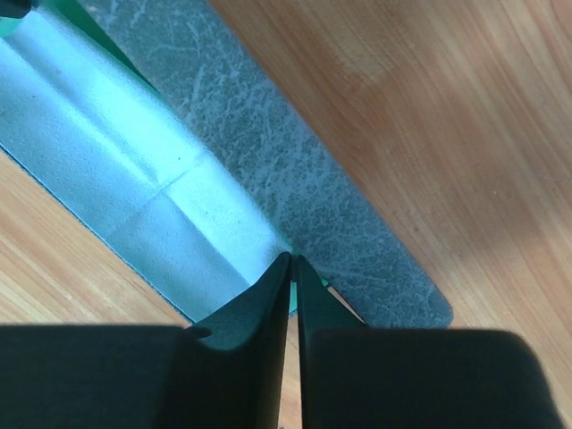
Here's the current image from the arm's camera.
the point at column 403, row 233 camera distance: 6.3 inches
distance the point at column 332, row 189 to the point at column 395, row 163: 2.1 inches
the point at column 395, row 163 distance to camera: 5.9 inches
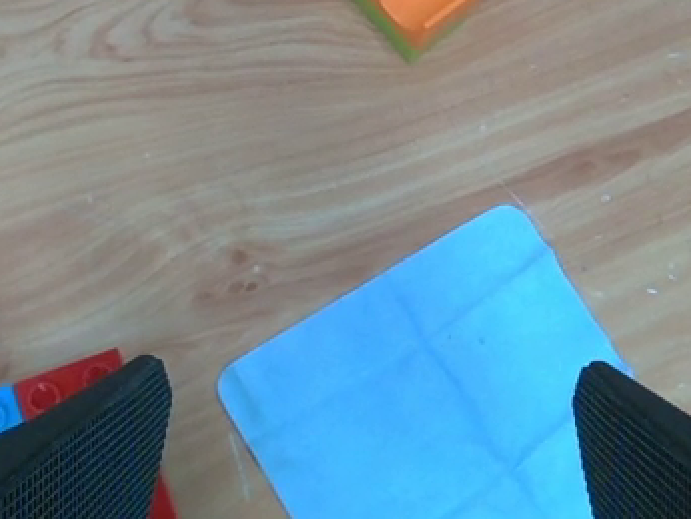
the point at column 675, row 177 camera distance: 13.7 inches
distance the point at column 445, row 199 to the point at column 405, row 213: 0.7 inches
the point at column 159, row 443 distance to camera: 5.7 inches
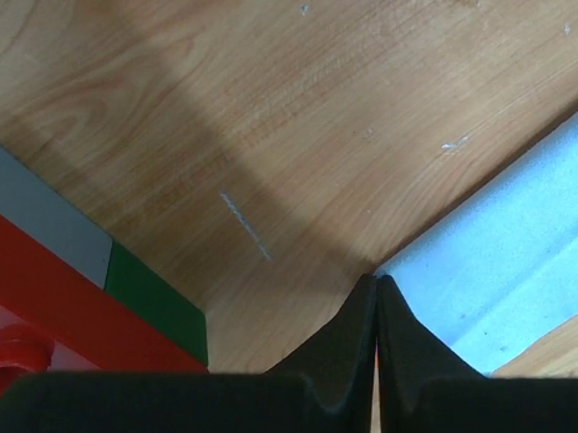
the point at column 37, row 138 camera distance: 4.6 inches
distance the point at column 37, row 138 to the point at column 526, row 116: 4.4 inches
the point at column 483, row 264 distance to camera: 6.0 inches
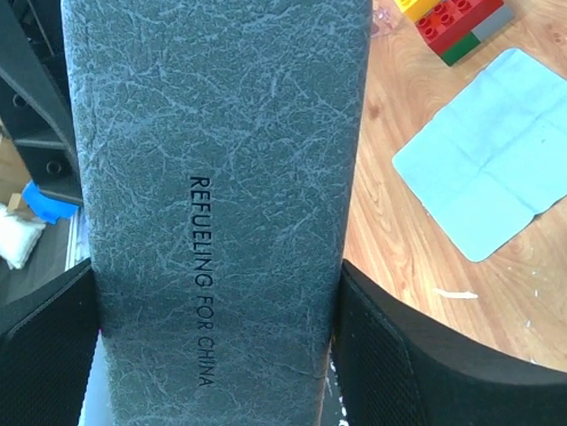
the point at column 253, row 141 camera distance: 4.1 inches
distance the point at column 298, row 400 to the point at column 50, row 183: 5.2 inches
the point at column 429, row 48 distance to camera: 19.1 inches
